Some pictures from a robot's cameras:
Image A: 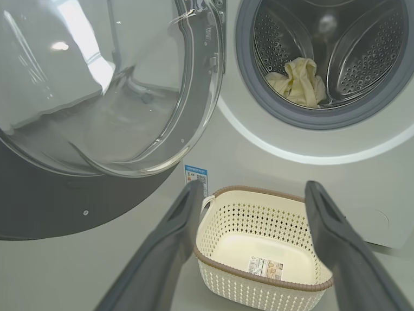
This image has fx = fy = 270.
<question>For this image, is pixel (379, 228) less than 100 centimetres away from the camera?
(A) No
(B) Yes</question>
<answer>(B)</answer>
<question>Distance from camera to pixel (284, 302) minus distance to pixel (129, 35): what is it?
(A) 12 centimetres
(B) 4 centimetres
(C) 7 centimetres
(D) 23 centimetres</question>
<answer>(A)</answer>
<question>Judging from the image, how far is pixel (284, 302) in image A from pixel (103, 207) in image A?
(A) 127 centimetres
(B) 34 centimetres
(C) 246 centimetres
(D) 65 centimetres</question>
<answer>(B)</answer>
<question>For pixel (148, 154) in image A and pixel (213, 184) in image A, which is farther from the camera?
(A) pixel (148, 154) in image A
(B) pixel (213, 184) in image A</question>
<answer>(B)</answer>
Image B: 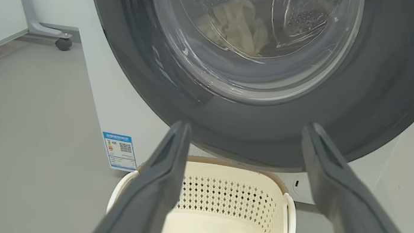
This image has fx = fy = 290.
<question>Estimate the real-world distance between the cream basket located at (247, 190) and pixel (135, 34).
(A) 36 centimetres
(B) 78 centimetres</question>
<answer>(A)</answer>
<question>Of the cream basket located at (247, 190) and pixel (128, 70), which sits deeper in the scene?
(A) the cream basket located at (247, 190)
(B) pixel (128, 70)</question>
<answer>(A)</answer>
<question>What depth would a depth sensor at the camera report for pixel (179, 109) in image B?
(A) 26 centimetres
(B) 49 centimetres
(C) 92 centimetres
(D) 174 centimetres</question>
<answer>(B)</answer>
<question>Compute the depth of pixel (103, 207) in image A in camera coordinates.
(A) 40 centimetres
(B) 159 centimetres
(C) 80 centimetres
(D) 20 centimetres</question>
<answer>(A)</answer>
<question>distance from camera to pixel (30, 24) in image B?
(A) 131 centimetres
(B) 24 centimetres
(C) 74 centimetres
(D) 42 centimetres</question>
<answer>(A)</answer>
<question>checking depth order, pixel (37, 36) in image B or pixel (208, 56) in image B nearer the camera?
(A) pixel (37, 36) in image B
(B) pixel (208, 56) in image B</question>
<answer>(B)</answer>
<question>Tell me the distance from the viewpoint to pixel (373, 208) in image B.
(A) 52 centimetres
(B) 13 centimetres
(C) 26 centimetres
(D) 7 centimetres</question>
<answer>(D)</answer>
